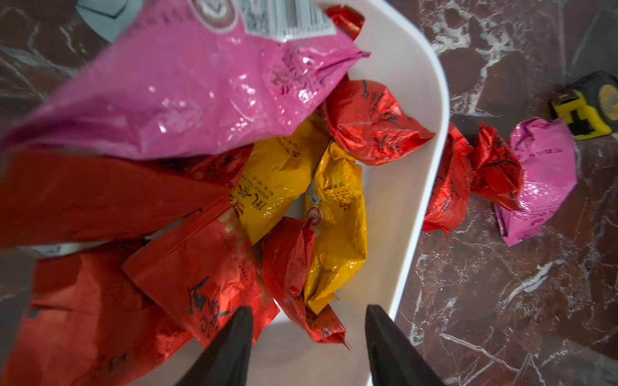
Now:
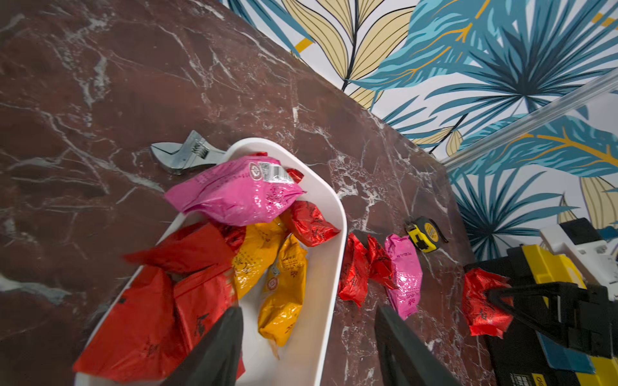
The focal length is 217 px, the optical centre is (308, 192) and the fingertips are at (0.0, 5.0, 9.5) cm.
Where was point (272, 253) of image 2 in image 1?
[303, 177]
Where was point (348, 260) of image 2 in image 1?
[439, 170]
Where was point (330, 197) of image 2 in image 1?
[418, 62]
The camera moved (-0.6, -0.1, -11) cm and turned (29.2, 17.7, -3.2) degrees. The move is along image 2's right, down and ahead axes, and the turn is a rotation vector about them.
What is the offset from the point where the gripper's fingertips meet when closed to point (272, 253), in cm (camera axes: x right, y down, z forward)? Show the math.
Same point in image 1: (303, 177)
Lens distortion: small, but non-square pixels can throw off triangulation
Depth ≈ 23.2 cm
Right of the camera ≈ -3.8 cm
Down from the camera ≈ 6.2 cm
Offset = (right, down, depth) - fingertips = (-3.8, 6.2, 23.2) - (0.0, 5.0, 9.5) = (-3.8, 1.2, 13.7) cm
Would closing now pinch that exact spot? no
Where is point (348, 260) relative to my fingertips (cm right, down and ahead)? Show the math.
Same point in image 1: (439, 170)
Lens distortion: small, but non-square pixels can throw off triangulation
Depth ≈ 31.0 cm
Right of the camera ≈ 5.8 cm
Down from the camera ≈ 9.1 cm
Offset = (right, down, depth) - fingertips = (5.8, 9.1, 31.0) - (0.0, 5.0, 9.5) = (5.8, 4.1, 21.5) cm
Would closing now pinch that exact spot? no
